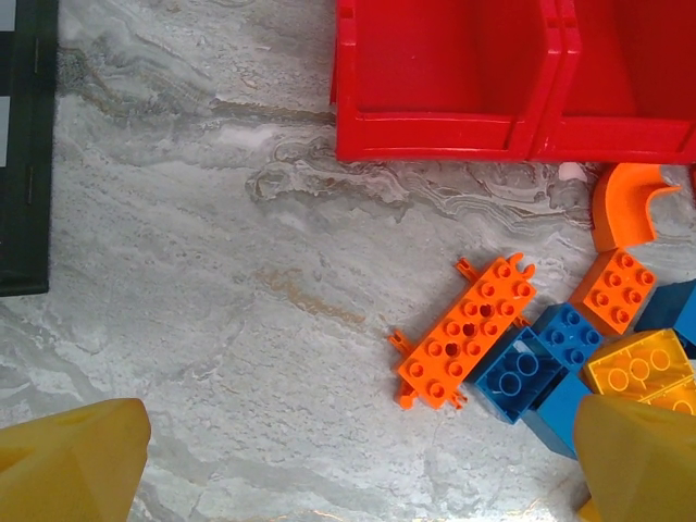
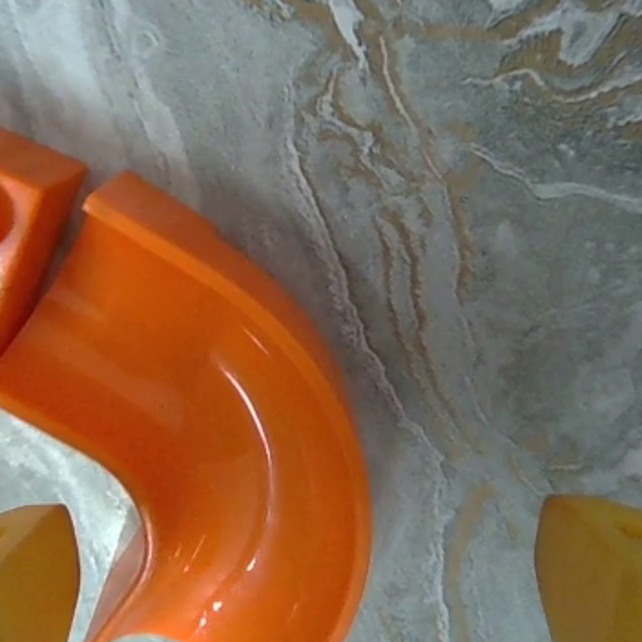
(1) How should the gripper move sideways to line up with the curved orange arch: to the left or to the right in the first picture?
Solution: Right
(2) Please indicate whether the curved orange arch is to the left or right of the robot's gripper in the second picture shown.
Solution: Left
